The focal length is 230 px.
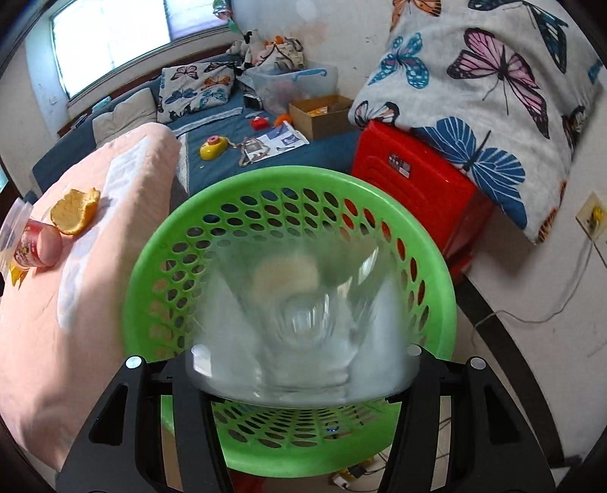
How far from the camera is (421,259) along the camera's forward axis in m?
0.180

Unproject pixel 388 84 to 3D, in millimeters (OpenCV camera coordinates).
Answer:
(186, -361, 413)

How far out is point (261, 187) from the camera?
244 mm

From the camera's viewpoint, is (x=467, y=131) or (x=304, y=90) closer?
(x=467, y=131)

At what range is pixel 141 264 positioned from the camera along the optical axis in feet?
0.569

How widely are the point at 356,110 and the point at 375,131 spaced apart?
157 mm

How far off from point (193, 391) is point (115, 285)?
0.608 feet

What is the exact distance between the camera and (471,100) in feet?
0.858

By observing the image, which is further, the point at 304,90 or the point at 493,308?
the point at 304,90

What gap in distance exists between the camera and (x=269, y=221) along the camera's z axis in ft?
0.924

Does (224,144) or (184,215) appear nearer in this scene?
(184,215)

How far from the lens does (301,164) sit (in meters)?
0.753

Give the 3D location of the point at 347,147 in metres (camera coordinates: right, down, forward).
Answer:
(0.154, -0.358, 0.803)

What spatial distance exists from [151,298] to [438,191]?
411 millimetres

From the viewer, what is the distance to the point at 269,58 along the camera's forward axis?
41.77 inches

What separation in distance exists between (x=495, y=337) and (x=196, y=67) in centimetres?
233.3

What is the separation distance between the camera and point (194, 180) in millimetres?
766

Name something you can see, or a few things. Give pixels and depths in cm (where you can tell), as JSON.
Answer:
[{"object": "green basket", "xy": [144, 273], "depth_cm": 17.2}, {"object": "blurred clear bottle", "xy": [300, 326]}]
